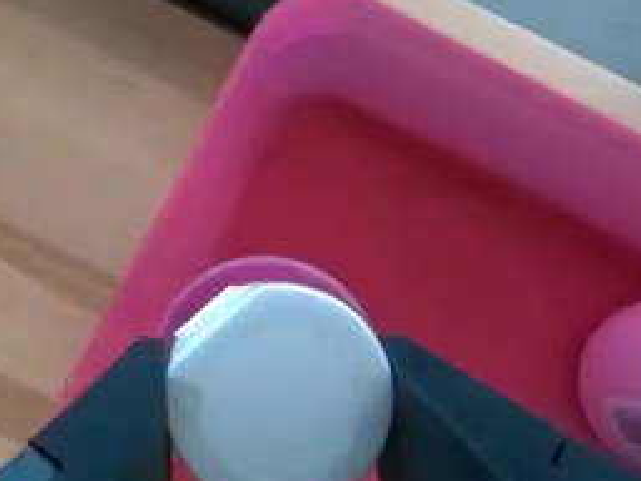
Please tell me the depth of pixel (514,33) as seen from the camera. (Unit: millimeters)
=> 264
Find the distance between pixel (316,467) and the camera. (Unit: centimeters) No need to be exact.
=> 10
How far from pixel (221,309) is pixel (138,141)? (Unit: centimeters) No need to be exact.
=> 16
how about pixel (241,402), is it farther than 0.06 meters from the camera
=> Yes.
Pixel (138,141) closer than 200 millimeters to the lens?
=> No.
